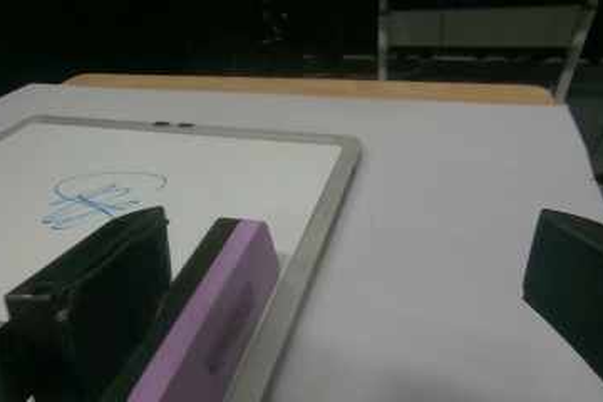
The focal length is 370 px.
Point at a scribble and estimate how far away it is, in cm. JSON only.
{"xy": [99, 195], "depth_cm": 32.9}
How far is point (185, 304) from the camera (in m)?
0.17
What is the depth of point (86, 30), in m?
1.30
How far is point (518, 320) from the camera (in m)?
0.20
